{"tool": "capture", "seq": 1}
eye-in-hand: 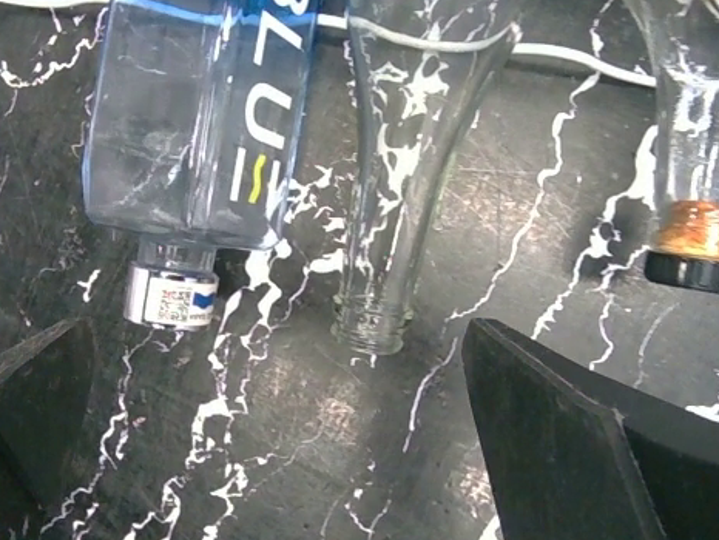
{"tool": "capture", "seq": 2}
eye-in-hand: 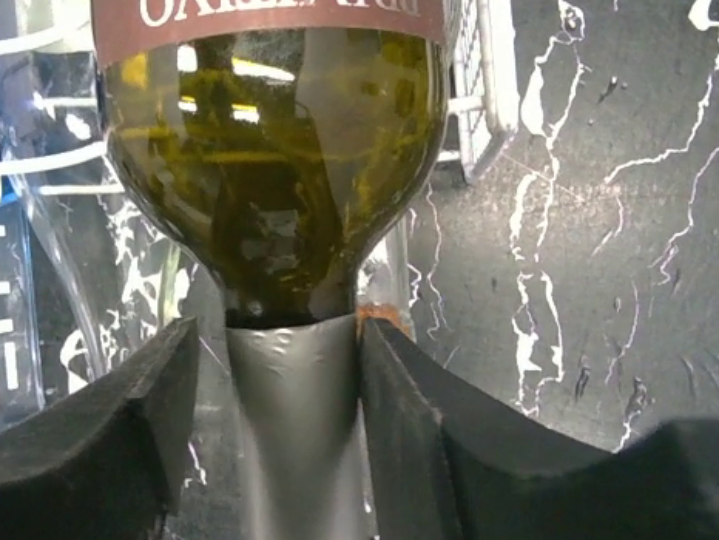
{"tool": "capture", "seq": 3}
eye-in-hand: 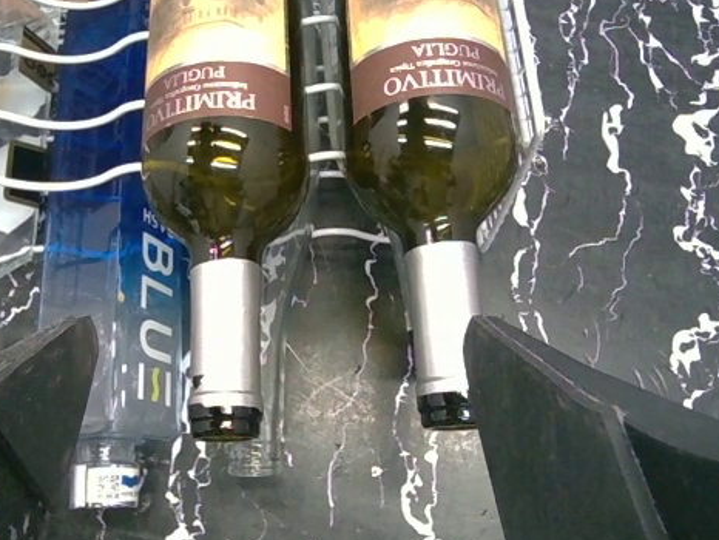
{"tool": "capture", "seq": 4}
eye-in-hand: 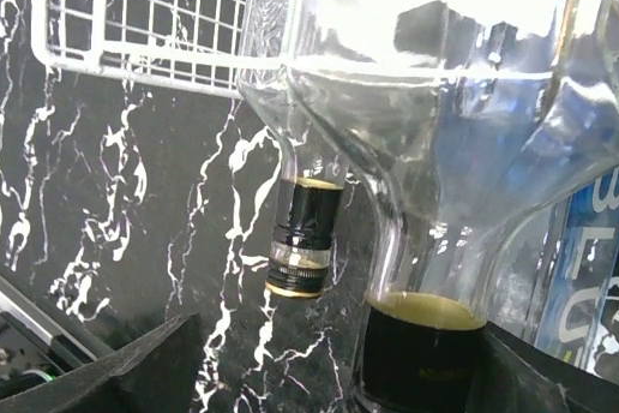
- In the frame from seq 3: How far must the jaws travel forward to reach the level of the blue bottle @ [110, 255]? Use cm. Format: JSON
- {"estimate_cm": 14.3}
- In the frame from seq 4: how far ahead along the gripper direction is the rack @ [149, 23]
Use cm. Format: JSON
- {"estimate_cm": 25.2}
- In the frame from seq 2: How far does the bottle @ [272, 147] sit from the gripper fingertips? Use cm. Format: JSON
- {"estimate_cm": 5.0}
